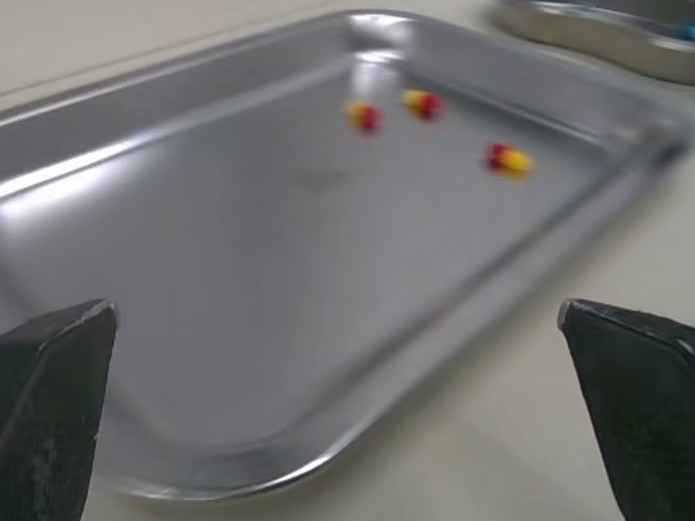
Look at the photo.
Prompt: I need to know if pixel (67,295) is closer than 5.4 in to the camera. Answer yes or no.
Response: No.

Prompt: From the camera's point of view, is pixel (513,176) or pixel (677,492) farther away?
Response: Pixel (513,176).

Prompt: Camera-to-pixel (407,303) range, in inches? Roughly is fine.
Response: 9 in.

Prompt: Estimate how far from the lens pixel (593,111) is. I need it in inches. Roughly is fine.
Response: 13 in.

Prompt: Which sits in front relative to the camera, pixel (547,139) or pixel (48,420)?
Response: Pixel (48,420).

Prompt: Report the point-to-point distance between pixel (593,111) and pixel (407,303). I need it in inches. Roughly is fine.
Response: 7 in.

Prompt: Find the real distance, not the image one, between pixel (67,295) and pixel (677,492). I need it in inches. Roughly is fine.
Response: 7 in.

